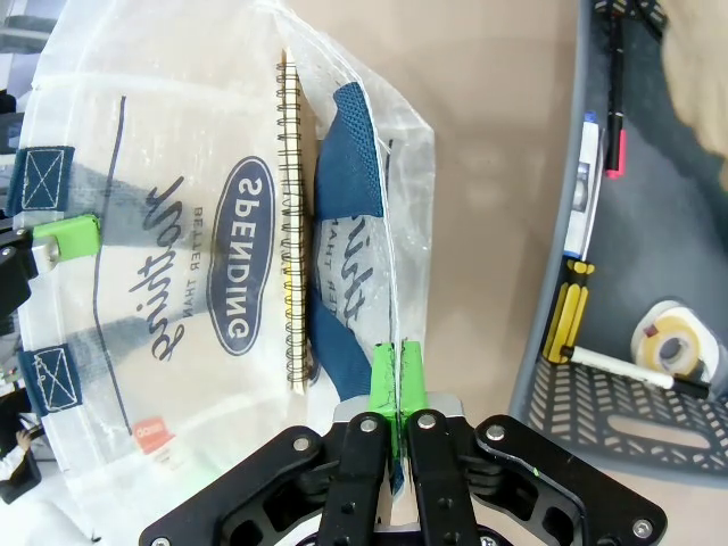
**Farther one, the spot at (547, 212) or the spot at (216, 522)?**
the spot at (547, 212)

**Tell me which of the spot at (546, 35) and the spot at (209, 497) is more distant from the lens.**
the spot at (546, 35)

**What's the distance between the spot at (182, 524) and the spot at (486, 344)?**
291 millimetres

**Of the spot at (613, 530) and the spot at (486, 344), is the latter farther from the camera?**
yep

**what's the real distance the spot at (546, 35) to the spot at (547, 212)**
153 millimetres

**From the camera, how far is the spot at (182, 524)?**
71 millimetres

